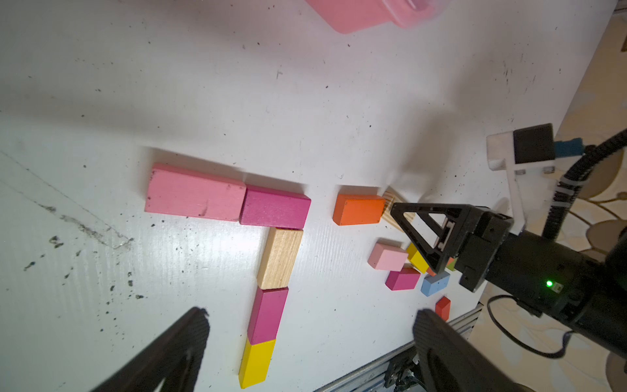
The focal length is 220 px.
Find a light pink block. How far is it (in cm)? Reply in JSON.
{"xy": [388, 257], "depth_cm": 29.5}
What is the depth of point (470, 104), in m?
0.299
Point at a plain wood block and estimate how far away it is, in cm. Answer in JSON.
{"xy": [281, 244], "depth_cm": 20.4}
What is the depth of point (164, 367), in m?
0.068
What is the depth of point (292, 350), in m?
0.282
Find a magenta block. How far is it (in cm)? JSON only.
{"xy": [275, 208], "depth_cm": 18.7}
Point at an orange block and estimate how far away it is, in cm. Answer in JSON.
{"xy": [358, 208], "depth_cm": 23.6}
